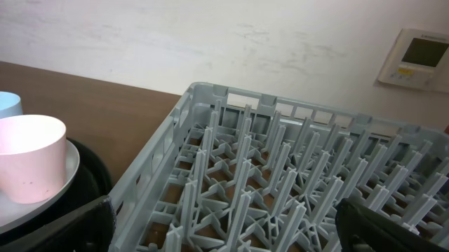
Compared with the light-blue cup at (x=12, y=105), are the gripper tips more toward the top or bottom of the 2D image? bottom
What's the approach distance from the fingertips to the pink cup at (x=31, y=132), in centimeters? 17.1 centimeters
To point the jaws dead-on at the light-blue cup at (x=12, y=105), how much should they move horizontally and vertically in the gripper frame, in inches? 10.3 inches to the left, 0.9 inches down
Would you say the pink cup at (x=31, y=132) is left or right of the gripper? left
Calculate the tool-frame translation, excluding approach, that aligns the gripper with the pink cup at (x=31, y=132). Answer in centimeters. 23.2 centimeters to the left, 5.0 centimeters down
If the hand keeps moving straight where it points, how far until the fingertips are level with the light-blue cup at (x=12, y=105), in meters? 0.193 meters
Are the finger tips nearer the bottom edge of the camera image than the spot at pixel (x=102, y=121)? yes
